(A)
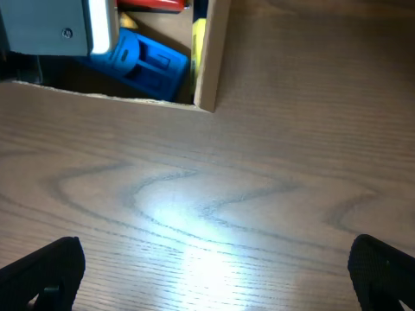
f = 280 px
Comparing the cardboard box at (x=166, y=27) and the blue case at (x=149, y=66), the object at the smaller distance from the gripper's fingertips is the blue case.
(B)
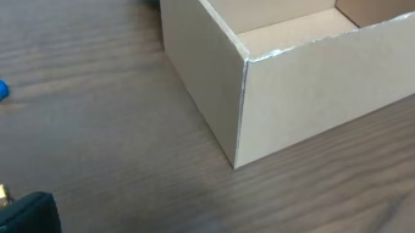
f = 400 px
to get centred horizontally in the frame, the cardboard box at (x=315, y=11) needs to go left.
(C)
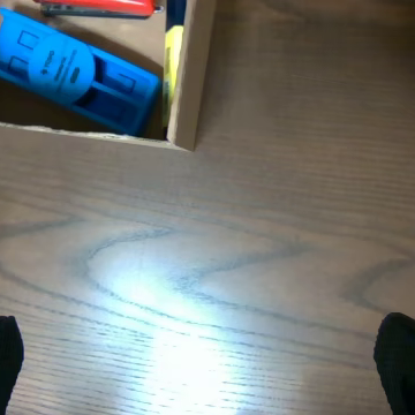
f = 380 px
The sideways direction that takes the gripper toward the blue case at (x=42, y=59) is left.
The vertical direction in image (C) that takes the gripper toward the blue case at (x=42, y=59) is up.
